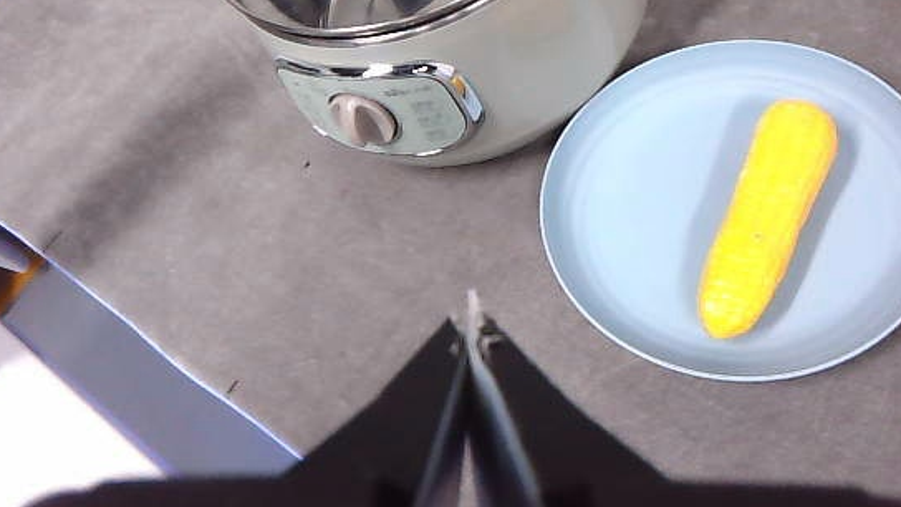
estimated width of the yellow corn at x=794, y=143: 0.033 m
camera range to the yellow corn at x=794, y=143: 0.371 m
